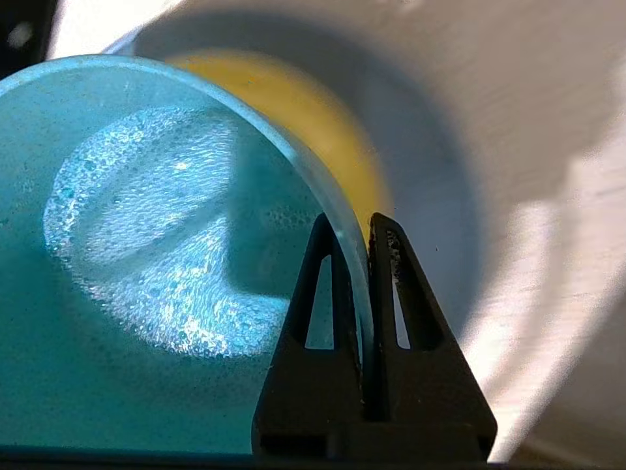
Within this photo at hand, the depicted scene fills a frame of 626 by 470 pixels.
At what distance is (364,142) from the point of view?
188 mm

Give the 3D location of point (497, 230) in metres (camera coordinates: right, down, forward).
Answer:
(0.088, -0.002, 0.202)

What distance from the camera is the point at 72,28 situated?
0.588 feet

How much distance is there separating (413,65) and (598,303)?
0.15 m

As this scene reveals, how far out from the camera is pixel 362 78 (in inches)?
7.10

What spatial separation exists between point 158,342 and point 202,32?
0.457 ft

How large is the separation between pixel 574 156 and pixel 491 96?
48mm

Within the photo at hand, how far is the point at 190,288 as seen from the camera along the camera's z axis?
7.65 inches

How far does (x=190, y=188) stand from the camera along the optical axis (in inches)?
7.20

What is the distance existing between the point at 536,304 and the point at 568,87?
10.3 centimetres

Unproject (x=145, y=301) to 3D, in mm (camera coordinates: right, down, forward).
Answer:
(-80, 32, 201)

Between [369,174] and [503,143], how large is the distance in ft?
0.20

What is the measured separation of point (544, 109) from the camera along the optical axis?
187 mm

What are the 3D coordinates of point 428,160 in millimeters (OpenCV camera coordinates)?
(52, -33, 190)

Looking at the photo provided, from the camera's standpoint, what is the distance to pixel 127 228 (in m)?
0.20

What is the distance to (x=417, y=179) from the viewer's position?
0.629ft

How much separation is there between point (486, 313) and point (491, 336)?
0.044 ft

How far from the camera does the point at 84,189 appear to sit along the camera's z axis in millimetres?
188
